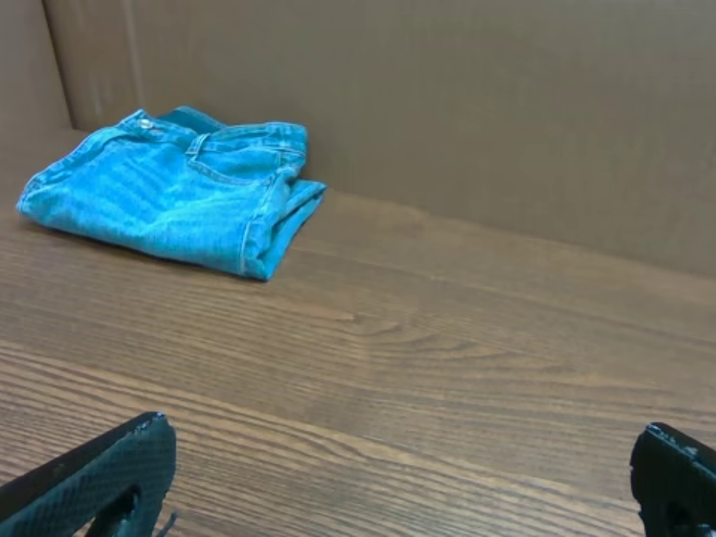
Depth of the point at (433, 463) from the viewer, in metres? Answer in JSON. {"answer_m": 0.291}
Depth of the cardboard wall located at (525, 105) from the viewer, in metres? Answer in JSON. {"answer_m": 0.524}
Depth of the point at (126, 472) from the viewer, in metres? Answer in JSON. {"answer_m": 0.084}
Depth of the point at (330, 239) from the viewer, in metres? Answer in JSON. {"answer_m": 0.522}
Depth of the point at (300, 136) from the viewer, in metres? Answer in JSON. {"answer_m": 0.575}
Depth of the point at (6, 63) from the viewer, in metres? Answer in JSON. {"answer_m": 0.615}
